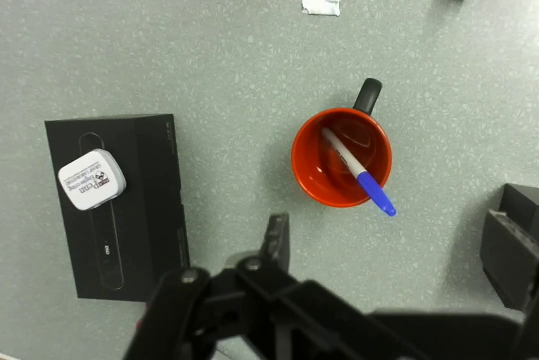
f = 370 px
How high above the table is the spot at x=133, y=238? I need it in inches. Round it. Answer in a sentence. It's 3 inches up.
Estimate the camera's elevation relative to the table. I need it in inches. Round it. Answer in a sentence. It's 16 inches up.
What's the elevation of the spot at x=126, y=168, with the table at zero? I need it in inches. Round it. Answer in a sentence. It's 3 inches up.
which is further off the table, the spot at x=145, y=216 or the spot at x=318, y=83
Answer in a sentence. It's the spot at x=145, y=216.
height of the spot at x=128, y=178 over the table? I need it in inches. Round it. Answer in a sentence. It's 3 inches up.
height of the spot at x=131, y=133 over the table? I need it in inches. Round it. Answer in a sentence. Its height is 3 inches.
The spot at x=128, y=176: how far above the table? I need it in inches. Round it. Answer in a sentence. Its height is 3 inches.
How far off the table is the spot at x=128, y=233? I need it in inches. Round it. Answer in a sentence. Its height is 3 inches.
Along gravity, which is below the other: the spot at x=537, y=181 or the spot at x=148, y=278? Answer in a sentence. It's the spot at x=537, y=181.
